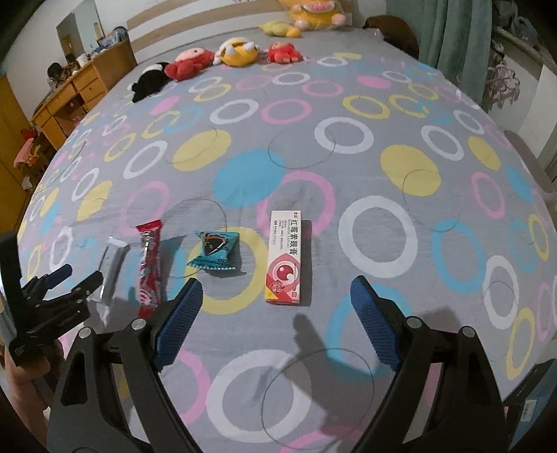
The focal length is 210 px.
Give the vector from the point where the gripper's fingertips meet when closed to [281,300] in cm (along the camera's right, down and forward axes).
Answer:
(0.2, 3.4, 6.0)

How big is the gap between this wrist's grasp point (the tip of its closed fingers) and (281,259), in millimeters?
80

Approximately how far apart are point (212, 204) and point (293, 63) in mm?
585

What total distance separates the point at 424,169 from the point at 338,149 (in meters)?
0.15

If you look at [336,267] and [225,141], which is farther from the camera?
[225,141]

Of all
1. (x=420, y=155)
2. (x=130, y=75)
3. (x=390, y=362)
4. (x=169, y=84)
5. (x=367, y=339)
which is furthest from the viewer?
(x=130, y=75)

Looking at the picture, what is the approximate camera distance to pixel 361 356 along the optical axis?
170 mm

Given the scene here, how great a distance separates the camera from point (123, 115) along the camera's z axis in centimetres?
55.2

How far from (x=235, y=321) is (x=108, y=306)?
19.3 centimetres

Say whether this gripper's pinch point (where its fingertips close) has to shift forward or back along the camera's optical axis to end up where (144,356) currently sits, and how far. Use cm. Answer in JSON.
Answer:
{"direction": "back", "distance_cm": 7.6}

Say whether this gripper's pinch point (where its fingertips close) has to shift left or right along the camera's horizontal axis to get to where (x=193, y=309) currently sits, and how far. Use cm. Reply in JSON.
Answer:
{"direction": "left", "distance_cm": 4.5}

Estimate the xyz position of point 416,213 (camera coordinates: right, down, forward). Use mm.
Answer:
(184, -14, 243)

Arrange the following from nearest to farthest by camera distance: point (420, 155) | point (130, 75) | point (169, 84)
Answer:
point (420, 155) → point (169, 84) → point (130, 75)

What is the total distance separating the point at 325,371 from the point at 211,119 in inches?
18.43

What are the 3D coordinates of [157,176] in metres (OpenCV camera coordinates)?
(-0.211, -0.084, 0.327)

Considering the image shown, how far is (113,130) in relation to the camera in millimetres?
496

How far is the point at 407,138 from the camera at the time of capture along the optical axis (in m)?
0.32

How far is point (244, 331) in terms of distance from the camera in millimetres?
196

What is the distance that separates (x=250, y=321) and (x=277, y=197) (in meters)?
0.15

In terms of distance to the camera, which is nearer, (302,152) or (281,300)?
(281,300)

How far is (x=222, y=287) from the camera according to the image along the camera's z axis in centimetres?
22.3

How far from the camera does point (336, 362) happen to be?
0.17 m

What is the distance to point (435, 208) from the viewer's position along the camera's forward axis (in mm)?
243

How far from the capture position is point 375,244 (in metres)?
0.23

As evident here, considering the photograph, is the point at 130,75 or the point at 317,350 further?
the point at 130,75

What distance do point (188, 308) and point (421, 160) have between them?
376 millimetres

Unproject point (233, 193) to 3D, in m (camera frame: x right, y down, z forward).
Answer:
(-0.061, -0.041, 0.286)
